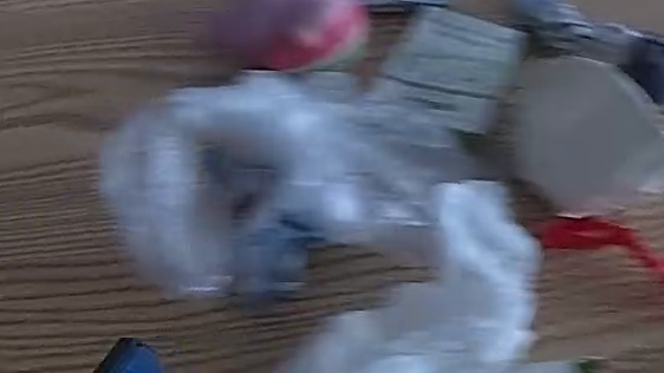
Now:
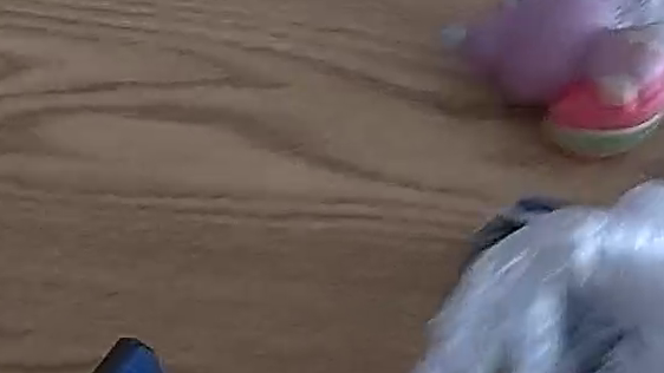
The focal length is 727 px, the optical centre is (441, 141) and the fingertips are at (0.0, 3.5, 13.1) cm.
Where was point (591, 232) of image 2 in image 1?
[193, 99]
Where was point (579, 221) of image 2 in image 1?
[191, 93]
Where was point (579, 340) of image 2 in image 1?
[226, 177]
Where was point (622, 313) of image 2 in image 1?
[246, 153]
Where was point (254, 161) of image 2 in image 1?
[80, 138]
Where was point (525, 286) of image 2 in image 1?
[149, 137]
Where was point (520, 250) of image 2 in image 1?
[153, 112]
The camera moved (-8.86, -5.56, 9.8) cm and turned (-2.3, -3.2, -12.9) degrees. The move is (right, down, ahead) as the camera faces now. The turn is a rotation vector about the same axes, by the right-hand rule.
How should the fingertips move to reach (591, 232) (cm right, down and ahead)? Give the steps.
Match in image 1: (193, 99)
Lens distortion: small
Without the rotation = (193, 99) rotated by (2.3, 3.2, 12.9) degrees = (255, 22)
Parallax in x = 255 - 591 = -336 px
Pixels from centre = 255 - 441 = -186 px
Depth = (focal length * move right - pixels from centre * move ahead) / parallax = (727 * (-8.86) - (-186) * 9.8) / (-336) = (-6441.22 - (-1822.8)) / (-336) = -4618.42 / (-336) = 13.7 cm
Right of the camera = (x - centre x) * depth / focal length = (591 - 441) * 13.7 / 727 = 2.8 cm
Down from the camera = (y - centre y) * depth / focal length = (232 - 141) * 13.7 / 727 = 1.7 cm
Offset = (right, down, depth) - fingertips = (2.8, 1.7, 13.7) - (0.0, 3.5, 13.1) = (2.8, -1.8, 0.6) cm
Between the fingers? maybe
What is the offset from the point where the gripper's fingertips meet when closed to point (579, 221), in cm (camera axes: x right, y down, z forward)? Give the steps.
Match in image 1: (191, 93)
Lens distortion: small
Without the rotation = (191, 93) rotated by (2.3, 3.2, 12.9) degrees = (254, 15)
Parallax in x = 254 - 579 = -325 px
Pixels from centre = 254 - 441 = -187 px
Depth = (focal length * move right - pixels from centre * move ahead) / parallax = (727 * (-8.86) - (-187) * 9.8) / (-325) = (-6441.22 - (-1832.6)) / (-325) = -4608.62 / (-325) = 14.2 cm
Right of the camera = (x - centre x) * depth / focal length = (579 - 441) * 14.2 / 727 = 2.7 cm
Down from the camera = (y - centre y) * depth / focal length = (221 - 141) * 14.2 / 727 = 1.6 cm
Offset = (right, down, depth) - fingertips = (2.7, 1.6, 14.2) - (0.0, 3.5, 13.1) = (2.7, -1.9, 1.1) cm
Between the fingers? no
